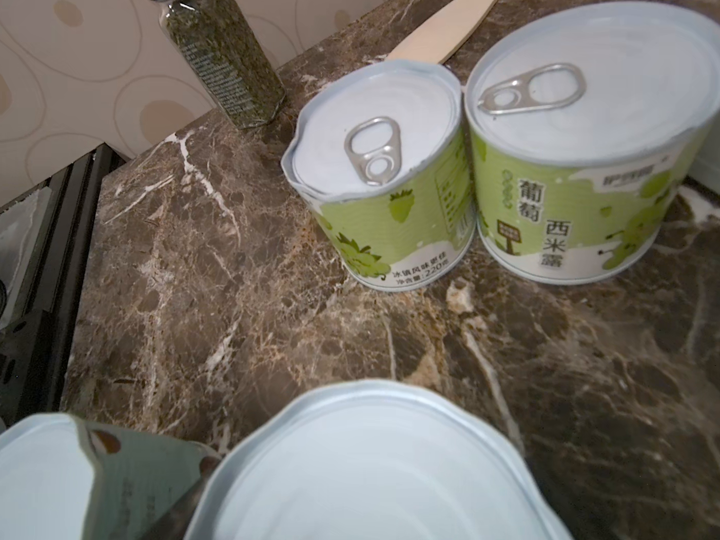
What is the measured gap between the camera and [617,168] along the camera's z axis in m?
0.092

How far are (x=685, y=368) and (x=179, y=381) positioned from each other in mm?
223

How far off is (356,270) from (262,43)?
1.080 ft

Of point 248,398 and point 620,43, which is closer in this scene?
point 620,43

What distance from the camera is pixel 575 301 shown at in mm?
134

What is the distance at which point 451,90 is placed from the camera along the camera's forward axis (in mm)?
129

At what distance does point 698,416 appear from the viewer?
0.102 metres

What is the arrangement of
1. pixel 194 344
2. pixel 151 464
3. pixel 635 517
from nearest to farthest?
pixel 635 517 < pixel 151 464 < pixel 194 344

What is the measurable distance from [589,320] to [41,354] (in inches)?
12.43

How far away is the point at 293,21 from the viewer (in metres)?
0.379

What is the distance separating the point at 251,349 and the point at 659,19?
0.670ft

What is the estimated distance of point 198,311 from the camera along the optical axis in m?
0.212

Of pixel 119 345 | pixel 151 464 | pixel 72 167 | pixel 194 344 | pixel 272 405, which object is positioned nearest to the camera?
pixel 151 464

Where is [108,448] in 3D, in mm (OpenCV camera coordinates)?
(-79, 53, 113)

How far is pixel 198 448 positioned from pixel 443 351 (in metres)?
0.112

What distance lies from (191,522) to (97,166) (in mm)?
415

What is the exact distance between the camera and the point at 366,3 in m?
0.388

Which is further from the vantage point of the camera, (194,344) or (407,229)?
(194,344)

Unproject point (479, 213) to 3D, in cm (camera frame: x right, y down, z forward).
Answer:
(5.3, -2.3, 15.0)

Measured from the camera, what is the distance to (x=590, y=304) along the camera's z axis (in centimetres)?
13.1

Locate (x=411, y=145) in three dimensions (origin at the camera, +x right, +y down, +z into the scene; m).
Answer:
(0.019, -0.041, 0.124)

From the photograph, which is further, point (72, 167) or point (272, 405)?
point (72, 167)

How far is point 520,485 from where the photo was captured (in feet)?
0.207
